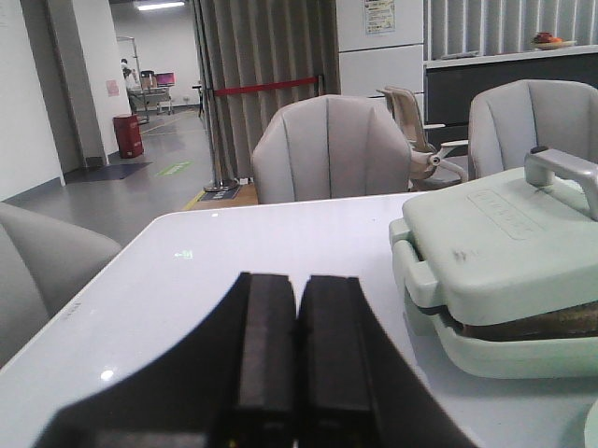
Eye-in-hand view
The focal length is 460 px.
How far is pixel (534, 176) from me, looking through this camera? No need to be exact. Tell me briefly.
Around 451 millimeters.

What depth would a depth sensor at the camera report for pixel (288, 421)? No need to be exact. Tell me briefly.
It's about 72 millimeters away.

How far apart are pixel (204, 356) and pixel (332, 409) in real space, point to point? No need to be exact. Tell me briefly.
23 millimeters or so.

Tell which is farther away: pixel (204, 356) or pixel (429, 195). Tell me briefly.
It would be pixel (429, 195).

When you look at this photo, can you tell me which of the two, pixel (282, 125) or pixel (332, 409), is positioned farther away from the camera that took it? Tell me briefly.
Pixel (282, 125), I'd say.

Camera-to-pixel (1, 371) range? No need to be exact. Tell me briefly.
The camera is 469 millimeters from pixel (1, 371).

